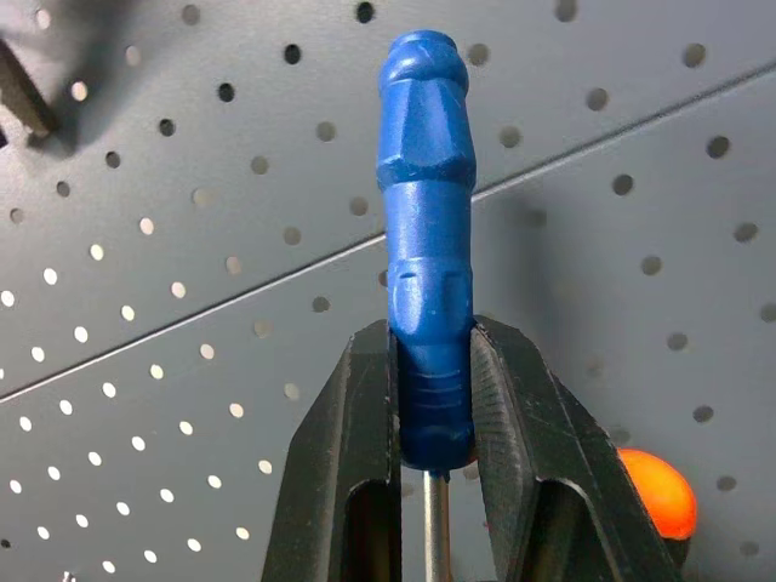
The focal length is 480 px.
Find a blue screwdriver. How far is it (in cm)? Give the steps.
Position in the image: (427, 243)
Edge pixels: (389, 306), (472, 306)
Size in the image = 472 - 389 = 83 px
Real size ≈ 1.6 cm
Distance from the camera = focal length * real size / size in the image = 480 * 1.6 / 83 = 9.3 cm
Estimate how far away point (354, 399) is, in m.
0.071
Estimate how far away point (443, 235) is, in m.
0.091
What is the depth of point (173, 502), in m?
0.197
